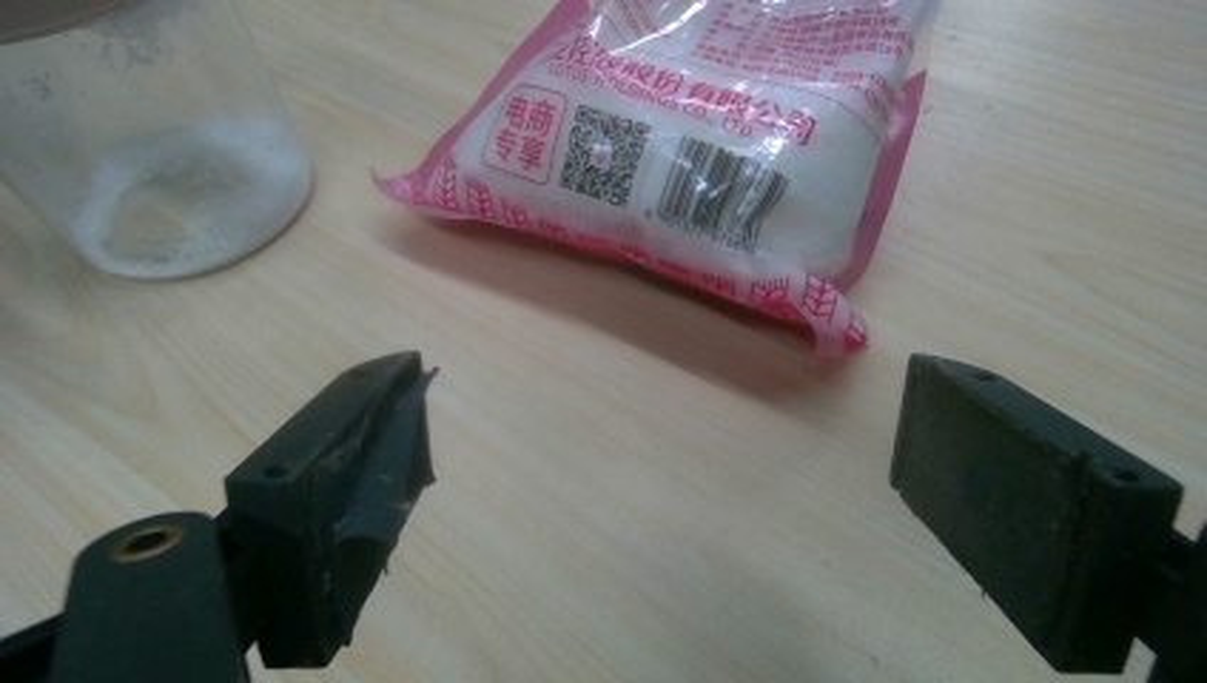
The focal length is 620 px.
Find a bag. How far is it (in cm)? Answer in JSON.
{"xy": [698, 129], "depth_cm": 15.2}
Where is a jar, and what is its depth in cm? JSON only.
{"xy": [157, 140], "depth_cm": 18.5}
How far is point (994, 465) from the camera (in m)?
0.07
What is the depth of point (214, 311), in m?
0.19
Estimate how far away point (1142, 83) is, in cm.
24.3
